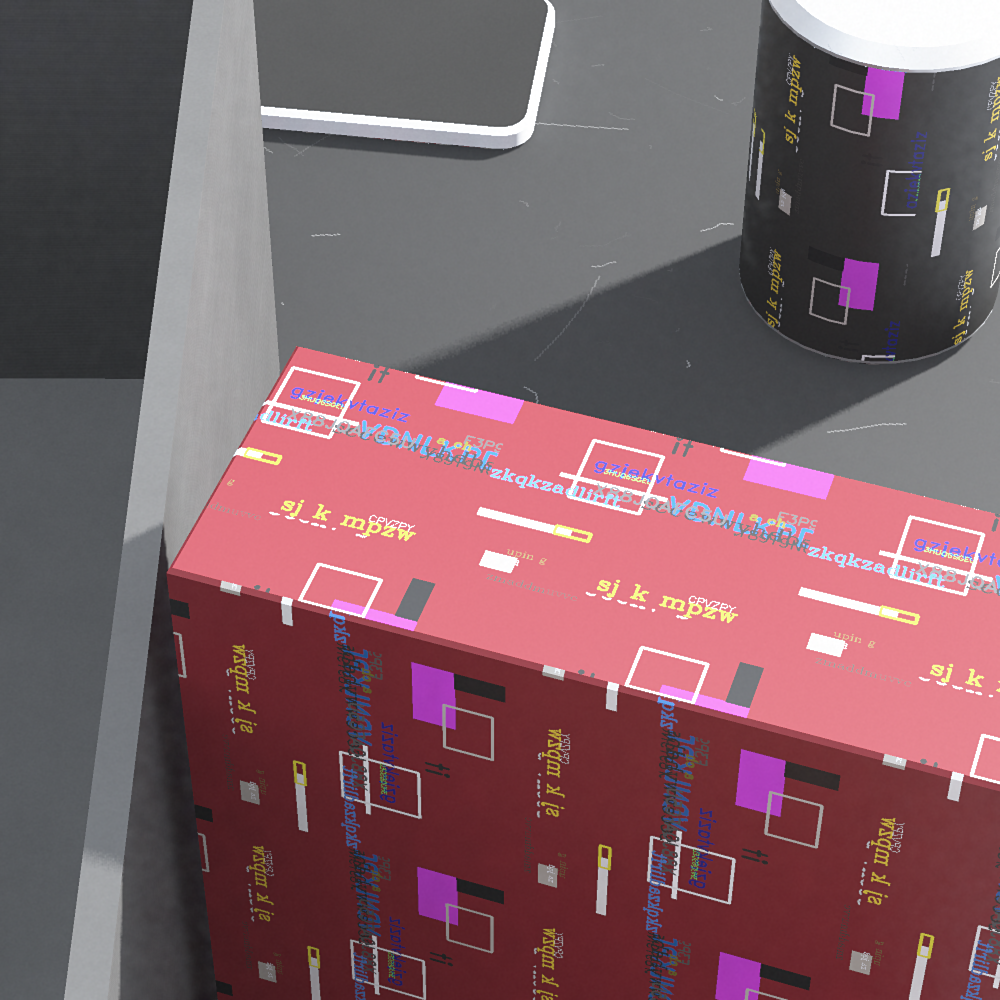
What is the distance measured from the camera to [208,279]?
593mm

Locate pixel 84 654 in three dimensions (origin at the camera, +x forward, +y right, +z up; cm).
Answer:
(71.2, -10.5, -3.9)

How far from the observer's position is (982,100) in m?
0.725

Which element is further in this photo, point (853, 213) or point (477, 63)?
point (477, 63)

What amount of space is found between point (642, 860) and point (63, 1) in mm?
307

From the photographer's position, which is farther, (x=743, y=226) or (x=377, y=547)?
(x=743, y=226)

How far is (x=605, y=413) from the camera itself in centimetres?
77.7

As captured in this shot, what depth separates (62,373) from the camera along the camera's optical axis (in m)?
0.780

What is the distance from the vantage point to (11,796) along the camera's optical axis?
2.233 feet

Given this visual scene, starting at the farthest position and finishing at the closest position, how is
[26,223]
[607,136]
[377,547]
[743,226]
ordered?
[607,136] > [743,226] > [26,223] > [377,547]

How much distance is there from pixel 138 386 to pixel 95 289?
0.034 meters

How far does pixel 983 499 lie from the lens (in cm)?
75.5

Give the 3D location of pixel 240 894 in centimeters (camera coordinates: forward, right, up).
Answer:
(53.0, -4.9, -7.4)

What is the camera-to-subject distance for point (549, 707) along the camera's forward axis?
0.460 metres

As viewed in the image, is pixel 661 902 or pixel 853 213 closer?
pixel 661 902

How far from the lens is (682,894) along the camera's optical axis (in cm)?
48.4

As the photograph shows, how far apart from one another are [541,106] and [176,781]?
1.259ft

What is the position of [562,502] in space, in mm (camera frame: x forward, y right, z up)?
(479, 11, 0)

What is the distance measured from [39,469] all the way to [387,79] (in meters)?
0.186

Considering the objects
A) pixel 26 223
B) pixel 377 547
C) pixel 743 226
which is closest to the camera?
pixel 377 547

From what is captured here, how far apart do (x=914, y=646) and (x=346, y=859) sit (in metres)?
0.116

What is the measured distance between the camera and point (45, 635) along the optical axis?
0.716 metres

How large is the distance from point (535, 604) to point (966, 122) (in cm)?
31.0
